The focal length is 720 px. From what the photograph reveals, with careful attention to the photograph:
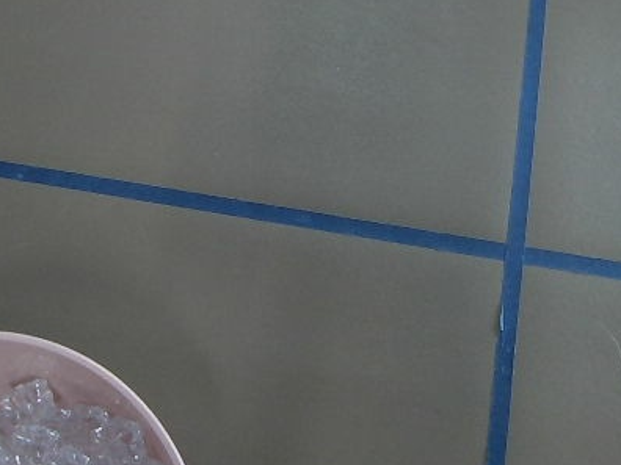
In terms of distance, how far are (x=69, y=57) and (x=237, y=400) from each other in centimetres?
23.2

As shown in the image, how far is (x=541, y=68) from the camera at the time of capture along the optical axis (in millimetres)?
445

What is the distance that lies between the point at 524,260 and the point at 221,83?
20.5 centimetres

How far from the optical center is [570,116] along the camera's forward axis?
1.438 ft

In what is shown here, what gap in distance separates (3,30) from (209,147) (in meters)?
0.154

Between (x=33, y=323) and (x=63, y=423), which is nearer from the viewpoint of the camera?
(x=63, y=423)

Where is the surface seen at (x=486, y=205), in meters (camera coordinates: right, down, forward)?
(0.101, -0.016, 0.425)

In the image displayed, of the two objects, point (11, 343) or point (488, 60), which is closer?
point (11, 343)

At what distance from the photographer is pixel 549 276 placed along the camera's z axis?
417 millimetres

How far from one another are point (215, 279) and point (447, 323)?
131 millimetres

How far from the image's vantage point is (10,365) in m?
0.338

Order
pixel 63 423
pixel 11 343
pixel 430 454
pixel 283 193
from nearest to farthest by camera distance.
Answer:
pixel 11 343
pixel 63 423
pixel 430 454
pixel 283 193

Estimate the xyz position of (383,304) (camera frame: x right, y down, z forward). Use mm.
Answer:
(40, 40, 411)

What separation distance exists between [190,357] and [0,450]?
0.105m

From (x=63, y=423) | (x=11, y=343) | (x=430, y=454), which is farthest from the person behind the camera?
(x=430, y=454)

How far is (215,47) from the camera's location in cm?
44.2

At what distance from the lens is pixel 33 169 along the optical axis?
421 mm

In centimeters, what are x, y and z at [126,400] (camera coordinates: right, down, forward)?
(-8.0, 7.2, 31.4)

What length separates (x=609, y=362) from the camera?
40.8cm

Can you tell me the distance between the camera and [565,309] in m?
0.414

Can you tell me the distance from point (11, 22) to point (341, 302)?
270 millimetres

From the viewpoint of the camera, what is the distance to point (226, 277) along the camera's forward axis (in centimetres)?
41.1
